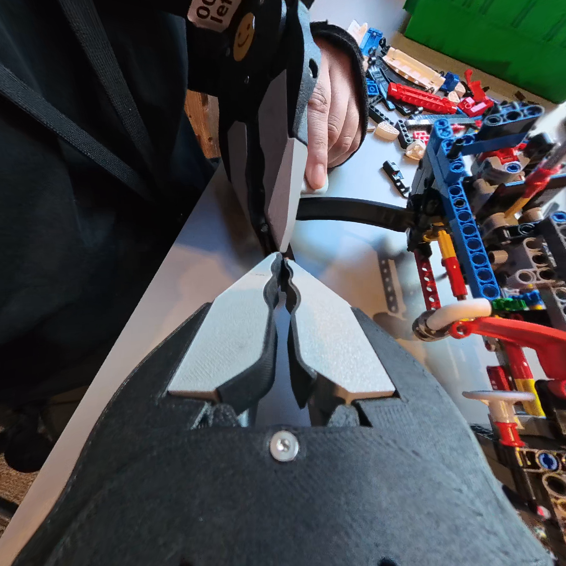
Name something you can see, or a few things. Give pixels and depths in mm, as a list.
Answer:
- black curved beam (352,208): 167 mm
- green box (490,39): 344 mm
- part-built lego model (459,233): 114 mm

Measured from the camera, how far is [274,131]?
13.1 centimetres

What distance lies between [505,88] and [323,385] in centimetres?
55.1

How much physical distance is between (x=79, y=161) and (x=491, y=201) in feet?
0.77

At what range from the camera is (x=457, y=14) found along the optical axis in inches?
13.30

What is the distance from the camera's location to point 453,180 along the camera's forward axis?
120mm

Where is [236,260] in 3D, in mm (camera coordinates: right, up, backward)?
(-36, 18, -186)

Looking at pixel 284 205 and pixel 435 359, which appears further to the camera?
pixel 435 359

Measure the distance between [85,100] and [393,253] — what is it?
0.24 metres

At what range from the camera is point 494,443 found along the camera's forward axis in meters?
0.10

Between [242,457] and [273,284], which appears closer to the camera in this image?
[242,457]

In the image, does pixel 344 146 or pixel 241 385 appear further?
pixel 344 146

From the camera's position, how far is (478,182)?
4.96 inches

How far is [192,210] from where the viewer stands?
0.20m

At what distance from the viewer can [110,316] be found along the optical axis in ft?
0.62

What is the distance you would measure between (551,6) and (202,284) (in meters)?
0.54

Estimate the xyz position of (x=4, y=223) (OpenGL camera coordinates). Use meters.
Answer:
(-0.144, 0.031, -0.123)

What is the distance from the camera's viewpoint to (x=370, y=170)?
0.25m
